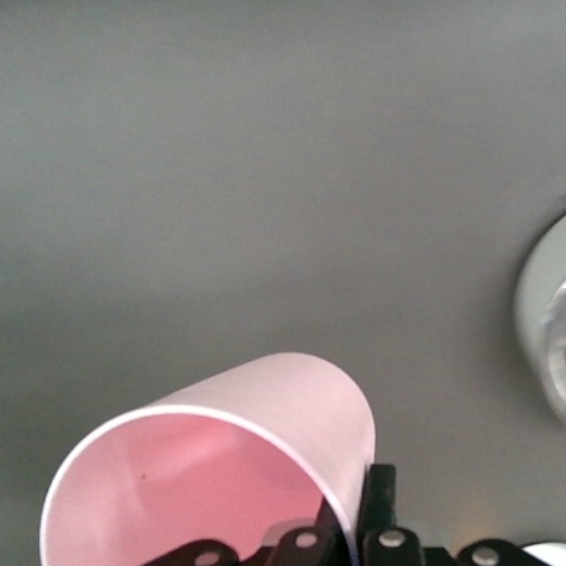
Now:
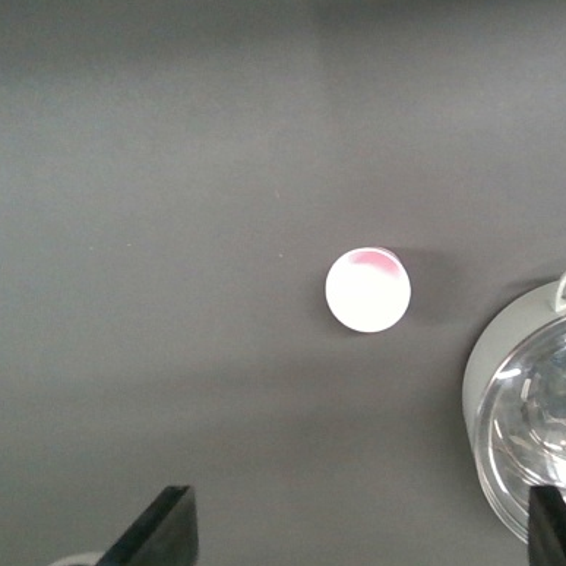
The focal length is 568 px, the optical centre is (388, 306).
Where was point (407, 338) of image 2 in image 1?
[460, 251]
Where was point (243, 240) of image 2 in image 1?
[297, 161]
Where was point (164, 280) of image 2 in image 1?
[218, 204]
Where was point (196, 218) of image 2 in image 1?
[248, 140]
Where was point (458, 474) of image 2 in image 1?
[509, 380]
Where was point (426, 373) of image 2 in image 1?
[480, 286]
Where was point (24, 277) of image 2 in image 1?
[74, 207]
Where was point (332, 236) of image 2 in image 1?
[387, 153]
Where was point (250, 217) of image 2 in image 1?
[304, 136]
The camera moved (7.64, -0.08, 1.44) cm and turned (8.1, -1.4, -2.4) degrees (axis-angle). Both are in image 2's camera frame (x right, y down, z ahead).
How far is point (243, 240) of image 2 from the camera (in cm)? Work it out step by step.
Match in image 1: (297, 161)
Lens distortion: small
Corrected for the turn = (297, 161) rotated by (-8.1, 1.4, 2.4) degrees = (318, 241)
Disparity in x = 318 - 243 = 75 px
Pixels from centre = 318 - 388 = -70 px
Depth = (focal length * move right - pixels from centre * move ahead) / disparity = (568 * 7.64 - (-70) * 1.44) / 75 = (4339.52 - (-100.8)) / 75 = 4440.32 / 75 = 59.2 cm
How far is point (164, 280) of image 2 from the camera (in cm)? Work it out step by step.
Match in image 1: (218, 204)
Lens distortion: small
Corrected for the turn = (218, 204) rotated by (-8.1, 1.4, 2.4) degrees = (238, 279)
Disparity in x = 238 - 164 = 74 px
Pixels from centre = 238 - 388 = -150 px
Depth = (focal length * move right - pixels from centre * move ahead) / disparity = (568 * 7.64 - (-150) * 1.44) / 74 = (4339.52 - (-216)) / 74 = 4555.52 / 74 = 61.6 cm
